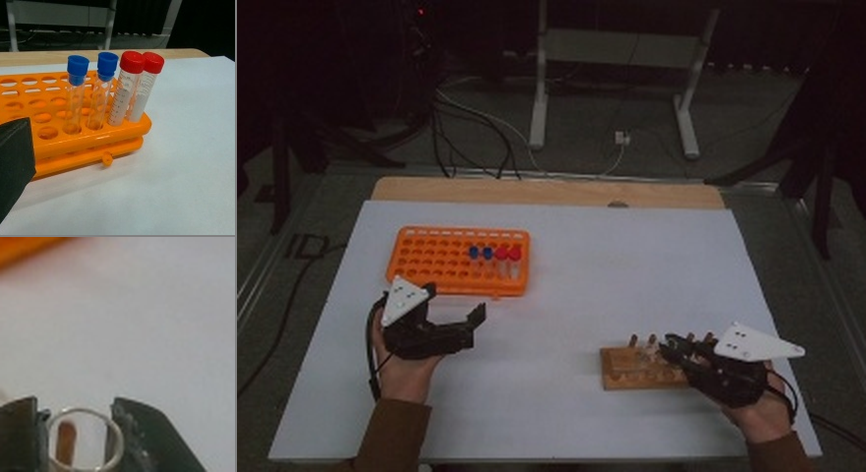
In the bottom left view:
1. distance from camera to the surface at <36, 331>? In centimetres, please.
32.0 centimetres.
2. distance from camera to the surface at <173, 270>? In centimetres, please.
39.3 centimetres.
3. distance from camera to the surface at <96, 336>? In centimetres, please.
32.2 centimetres.
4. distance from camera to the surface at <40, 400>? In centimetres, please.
27.3 centimetres.
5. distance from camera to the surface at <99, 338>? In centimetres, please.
32.1 centimetres.
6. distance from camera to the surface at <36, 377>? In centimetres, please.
28.6 centimetres.
